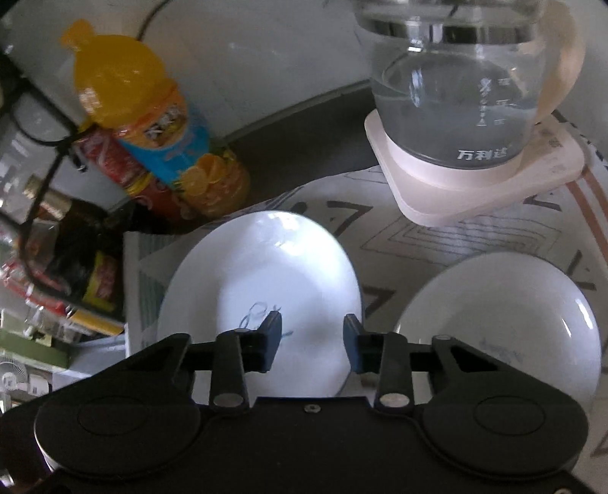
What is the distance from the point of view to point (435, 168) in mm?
199

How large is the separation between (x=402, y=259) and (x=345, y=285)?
0.185 feet

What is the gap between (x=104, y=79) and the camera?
15.0cm

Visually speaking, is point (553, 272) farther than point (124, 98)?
No

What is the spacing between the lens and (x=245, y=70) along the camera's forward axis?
0.253 m

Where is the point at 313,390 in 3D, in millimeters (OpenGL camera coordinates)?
(1, -110, -207)

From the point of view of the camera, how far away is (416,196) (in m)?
0.221

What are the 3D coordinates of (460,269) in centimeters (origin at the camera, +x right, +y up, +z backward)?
(10.5, -1.3, -18.1)

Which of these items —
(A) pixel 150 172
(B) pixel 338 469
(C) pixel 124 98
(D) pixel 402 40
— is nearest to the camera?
(B) pixel 338 469

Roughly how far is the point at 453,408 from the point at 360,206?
22.1 cm

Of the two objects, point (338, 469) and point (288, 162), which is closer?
point (338, 469)

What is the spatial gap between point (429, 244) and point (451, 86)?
130mm

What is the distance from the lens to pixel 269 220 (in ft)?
0.832

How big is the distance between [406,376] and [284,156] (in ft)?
0.972

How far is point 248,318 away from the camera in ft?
0.835

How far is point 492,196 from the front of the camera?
0.652ft

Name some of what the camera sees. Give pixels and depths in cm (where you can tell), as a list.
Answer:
- orange juice bottle [152, 125]: 20.0 cm
- patterned cloth [437, 243]: 22.0 cm
- smaller white dish [505, 323]: 17.4 cm
- glass kettle [456, 87]

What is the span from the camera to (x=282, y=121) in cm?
30.5
